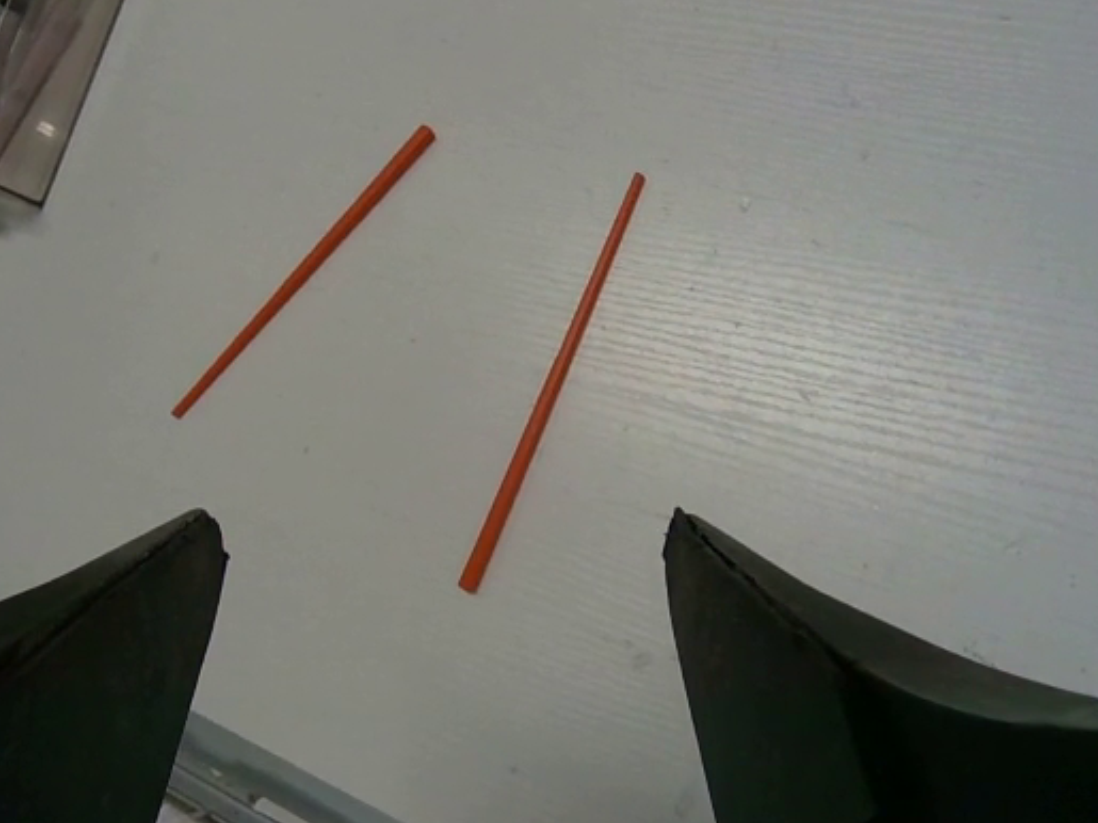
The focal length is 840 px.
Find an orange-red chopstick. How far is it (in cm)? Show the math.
Pixel: (423, 137)
Opposite edges: (175, 416), (429, 131)
Apparent size = √((429 − 175)² + (416 − 131)²) = 382 px
True size ≈ 18.7 cm
Depth = focal length × true size / apparent size = 840 × 18.7 / 382 = 41.1 cm
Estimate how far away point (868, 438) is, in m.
0.303
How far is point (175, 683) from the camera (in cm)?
12.6
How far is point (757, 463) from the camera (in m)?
0.316
